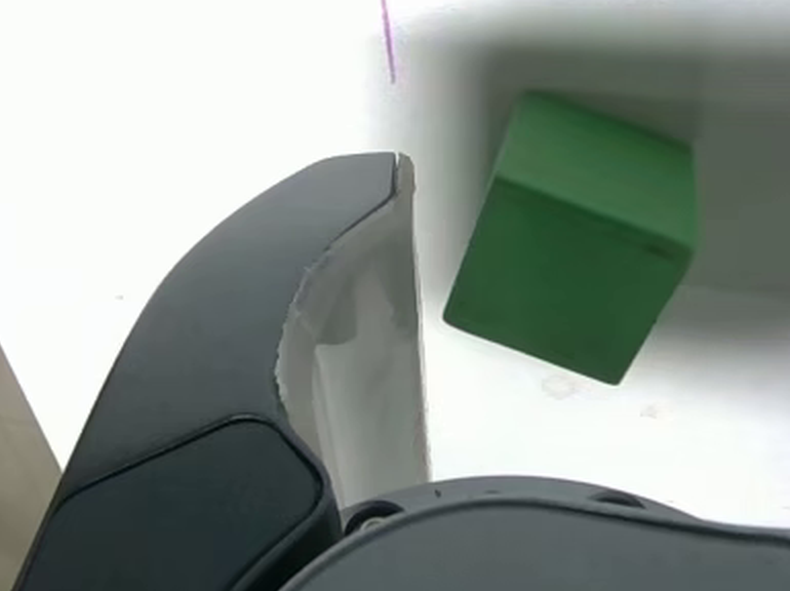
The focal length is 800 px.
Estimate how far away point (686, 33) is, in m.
0.164
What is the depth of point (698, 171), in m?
0.180
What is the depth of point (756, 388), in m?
0.211
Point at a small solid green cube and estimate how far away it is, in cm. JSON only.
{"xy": [585, 230], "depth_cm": 15.0}
